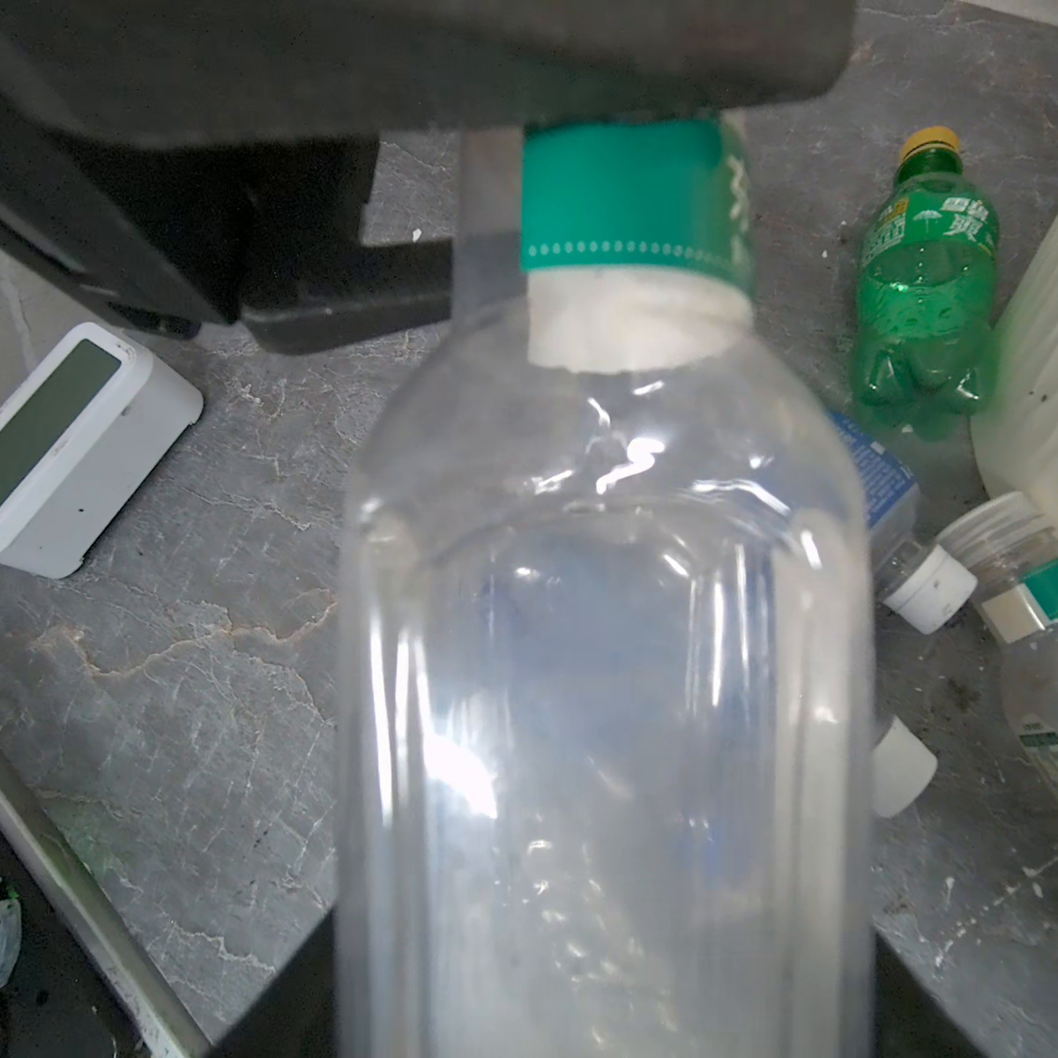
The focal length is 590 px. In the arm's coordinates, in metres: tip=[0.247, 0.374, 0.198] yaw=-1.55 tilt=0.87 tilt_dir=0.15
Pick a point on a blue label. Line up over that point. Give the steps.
Blue label: at (884, 475)
Going straight down, the gripper lands at: (656, 819)
Offset right in the image: about 0.099 m
Offset up in the image: about 0.117 m
Image right, in the arm's axes = (cos(yaw), sin(yaw)) = (cos(-1.55), sin(-1.55)) = (0.021, -1.000)
Image up, in the arm's axes = (-sin(yaw), cos(yaw)) = (1.000, 0.021)
Move = offset right * image right + offset up * image up = 0.099 * (0.021, -1.000) + 0.117 * (1.000, 0.021) = (0.119, -0.097) m
New position = tip + move = (0.247, 0.374) + (0.119, -0.097) = (0.366, 0.277) m
Length of the move = sqrt(0.119^2 + (-0.097)^2) = 0.154 m
Lined up before moving (within 0.02 m)? 0.154 >= 0.02, so no
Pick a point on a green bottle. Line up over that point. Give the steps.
Green bottle: at (926, 258)
Going straight down, the gripper lands at: (656, 819)
Offset right in the image: about 0.137 m
Offset up in the image: about 0.218 m
Image right, in the arm's axes = (cos(yaw), sin(yaw)) = (cos(-1.55), sin(-1.55)) = (0.021, -1.000)
Image up, in the arm's axes = (-sin(yaw), cos(yaw)) = (1.000, 0.021)
Move = offset right * image right + offset up * image up = 0.137 * (0.021, -1.000) + 0.218 * (1.000, 0.021) = (0.221, -0.132) m
New position = tip + move = (0.247, 0.374) + (0.221, -0.132) = (0.468, 0.242) m
Length of the move = sqrt(0.221^2 + (-0.132)^2) = 0.257 m
Lined up before moving (within 0.02 m)? 0.257 >= 0.02, so no
